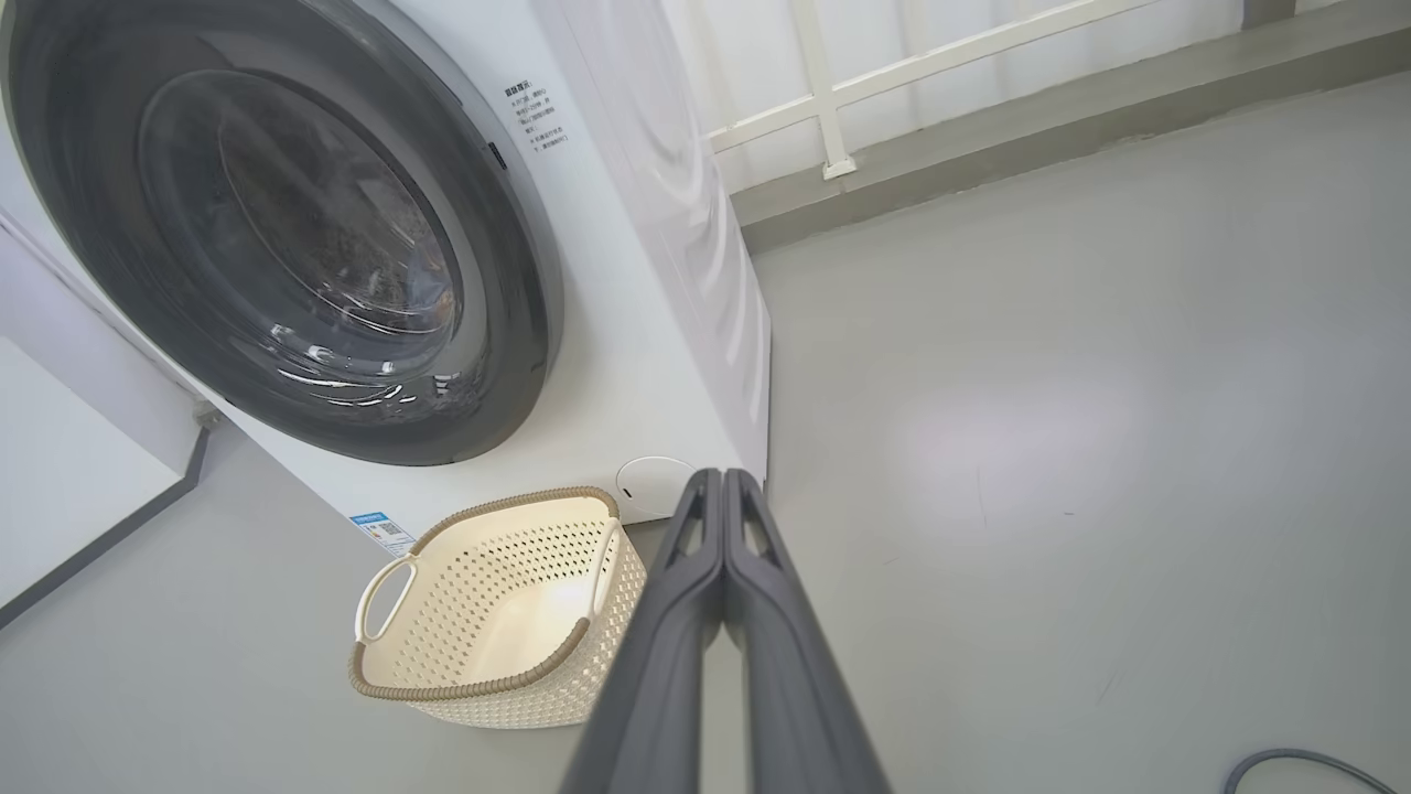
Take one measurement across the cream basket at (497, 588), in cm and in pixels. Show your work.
Physical size ≈ 23.8 cm
Endpoints: (497, 502), (497, 727)
Size in the image = 727 - 502 = 225 px
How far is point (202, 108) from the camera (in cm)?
44.2
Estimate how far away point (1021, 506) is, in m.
0.53
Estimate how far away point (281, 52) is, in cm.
35.5
